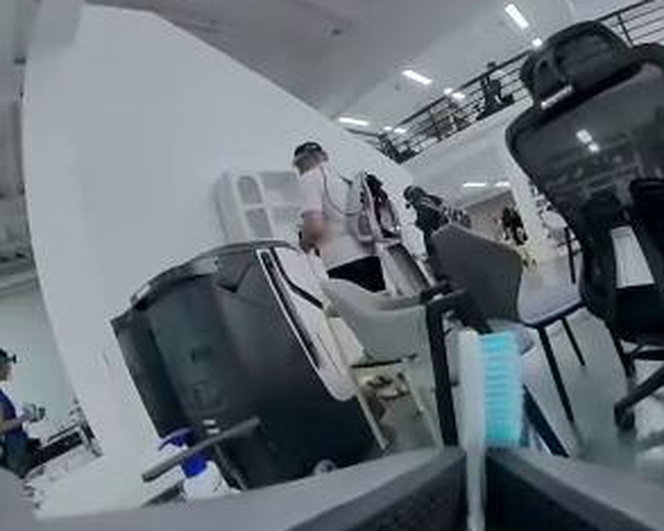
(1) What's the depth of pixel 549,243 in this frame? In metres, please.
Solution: 4.371 metres.
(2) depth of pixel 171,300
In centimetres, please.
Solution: 143.6 centimetres.
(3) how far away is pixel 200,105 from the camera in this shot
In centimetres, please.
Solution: 311.8 centimetres.
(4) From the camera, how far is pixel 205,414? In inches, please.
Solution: 55.3 inches.
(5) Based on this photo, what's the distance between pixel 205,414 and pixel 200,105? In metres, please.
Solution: 2.710 metres.
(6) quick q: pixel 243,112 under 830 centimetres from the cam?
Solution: Yes.
